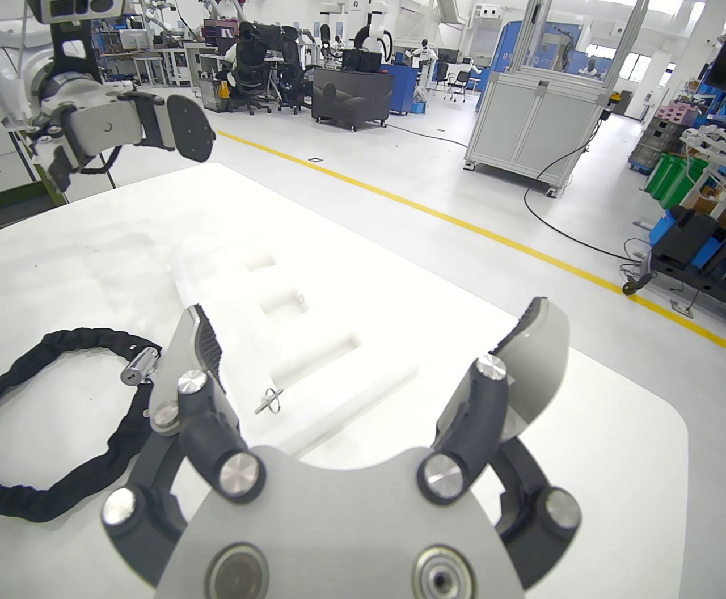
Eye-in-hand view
At what distance from the camera does the spot at <61, 355> appear? Measure in meters. Digits only.
0.29

From the camera, how far is the spot at <190, 152>? Measure in meters. Digits only.
0.25

Who's closer to the camera, the spot at <336, 55> or the spot at <496, 515>?
spot at <496, 515>

Estimate the distance between the camera and the spot at <277, 16>. Measure in meters. Digits only.
4.53

